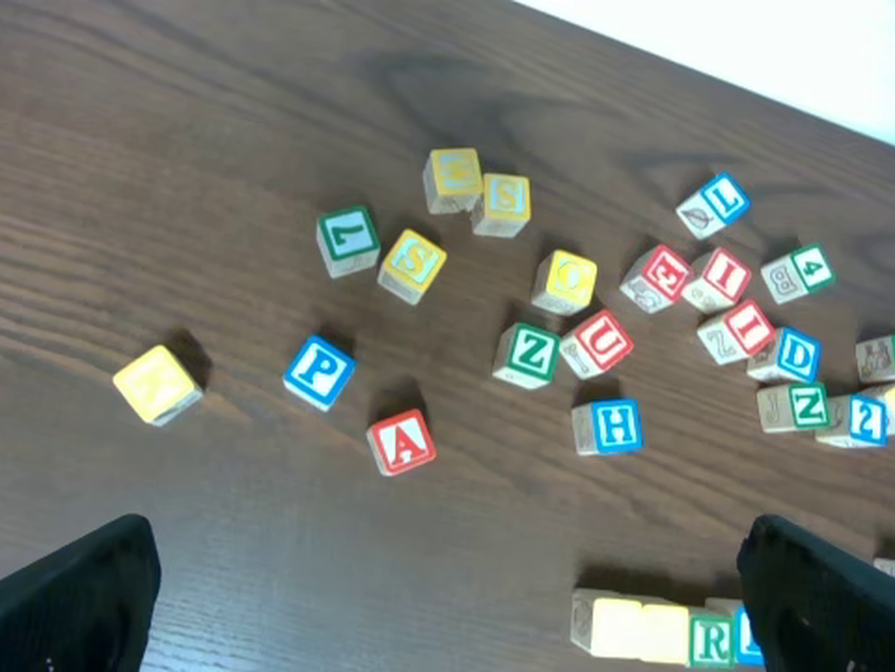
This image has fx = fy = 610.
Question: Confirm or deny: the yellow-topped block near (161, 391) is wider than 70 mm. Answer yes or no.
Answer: no

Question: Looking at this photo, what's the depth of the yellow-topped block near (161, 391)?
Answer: 31.6 cm

